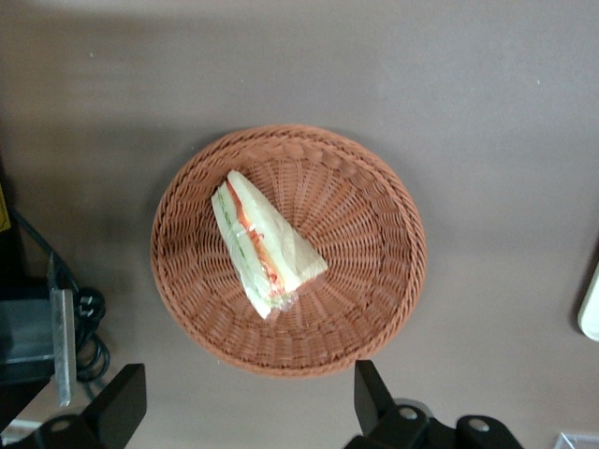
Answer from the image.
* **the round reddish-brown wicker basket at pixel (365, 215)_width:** 0.290 m.
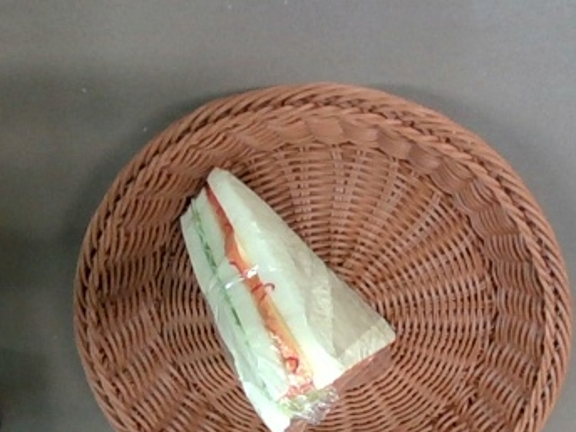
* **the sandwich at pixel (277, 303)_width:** 0.071 m.
